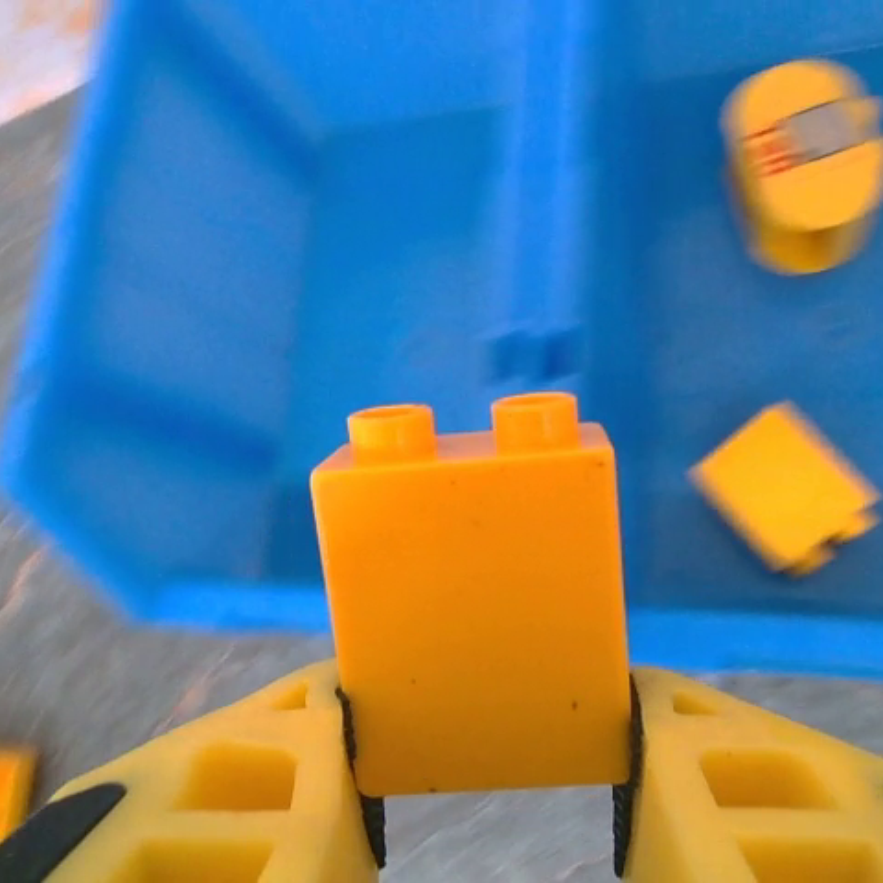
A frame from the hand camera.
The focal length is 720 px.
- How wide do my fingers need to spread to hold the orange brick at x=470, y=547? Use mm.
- 31 millimetres
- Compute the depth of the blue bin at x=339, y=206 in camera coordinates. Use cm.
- 32.2 centimetres
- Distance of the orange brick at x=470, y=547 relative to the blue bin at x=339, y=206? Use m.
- 0.280 metres
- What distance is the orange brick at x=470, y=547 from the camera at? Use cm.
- 7.6 centimetres
